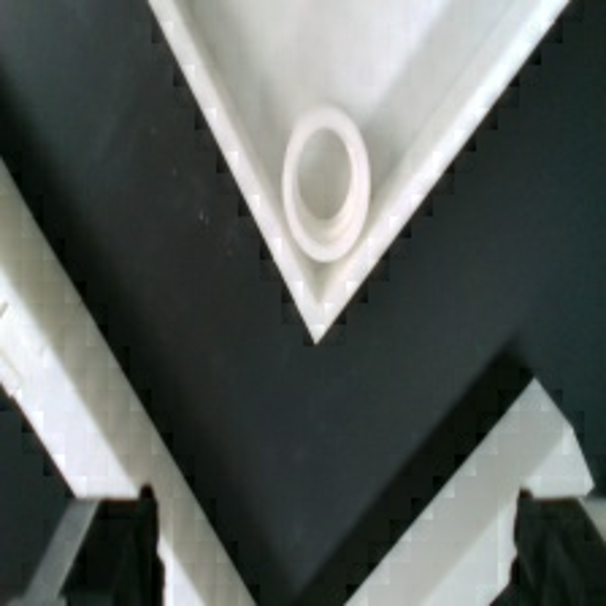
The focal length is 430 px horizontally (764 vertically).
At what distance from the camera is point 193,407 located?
201 millimetres

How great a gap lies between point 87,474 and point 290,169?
109 mm

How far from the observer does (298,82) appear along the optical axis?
17.6 cm

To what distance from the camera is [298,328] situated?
7.72 inches

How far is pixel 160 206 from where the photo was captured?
0.185m

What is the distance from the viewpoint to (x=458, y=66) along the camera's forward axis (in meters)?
0.176

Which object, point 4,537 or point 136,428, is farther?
point 4,537

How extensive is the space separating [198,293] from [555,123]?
160 millimetres

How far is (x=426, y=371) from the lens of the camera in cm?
20.1

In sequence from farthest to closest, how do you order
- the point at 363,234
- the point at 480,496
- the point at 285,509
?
1. the point at 285,509
2. the point at 480,496
3. the point at 363,234

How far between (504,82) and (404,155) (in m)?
0.043

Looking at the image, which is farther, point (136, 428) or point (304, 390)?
point (304, 390)

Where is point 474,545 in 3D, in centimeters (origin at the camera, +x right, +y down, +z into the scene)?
(7.3, 6.1, 18.8)

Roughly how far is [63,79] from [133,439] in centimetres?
8.7

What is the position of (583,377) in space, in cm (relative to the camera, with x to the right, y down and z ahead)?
(13.1, 2.1, 20.4)

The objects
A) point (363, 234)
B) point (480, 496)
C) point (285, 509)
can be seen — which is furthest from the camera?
point (285, 509)

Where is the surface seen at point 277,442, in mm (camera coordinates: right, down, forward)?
(-14, 39, 206)

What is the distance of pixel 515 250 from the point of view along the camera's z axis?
192 mm

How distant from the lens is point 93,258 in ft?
0.616

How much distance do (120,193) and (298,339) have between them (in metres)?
0.085

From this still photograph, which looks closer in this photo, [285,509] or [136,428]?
[136,428]

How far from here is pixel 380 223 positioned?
0.518ft
